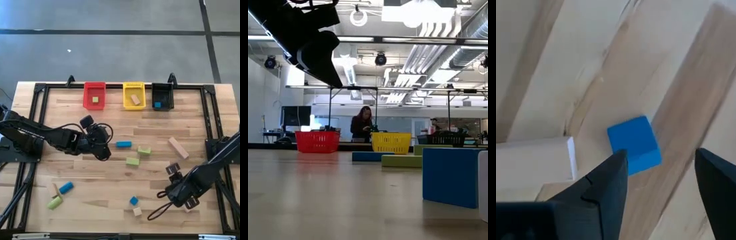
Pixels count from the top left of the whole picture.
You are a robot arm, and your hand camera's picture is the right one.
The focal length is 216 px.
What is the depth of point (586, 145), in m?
0.17
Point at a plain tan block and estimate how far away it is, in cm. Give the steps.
Position in the image: (526, 165)
Edge pixels: (523, 141), (529, 186)
Span in pixels = sqrt((529 - 523)^2 + (186 - 141)^2) = 45 px
Physical span: about 3.5 cm
Distance from the camera = focal length * physical span / span in pixels = 216 * 3.5 / 45 = 16.8 cm
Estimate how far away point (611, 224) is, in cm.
7.2
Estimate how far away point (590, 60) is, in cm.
15.5
